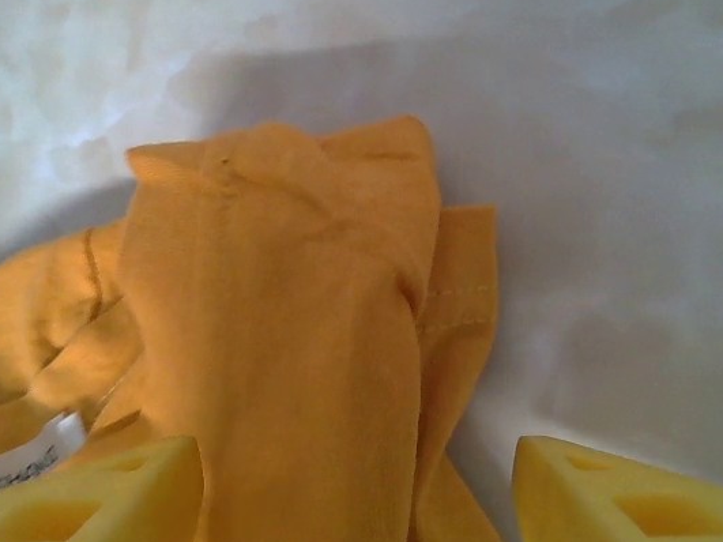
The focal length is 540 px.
Question: Along the approach direction, how far must the gripper still advance to reach the white tag near (0, 466) in centimetres? Number only.
Answer: 2.1

Question: what's the side-to-side gap from the fingers to the white tag near (0, 466)
(in centimetres) Number only. Use signs: + is right.
Answer: -8.2

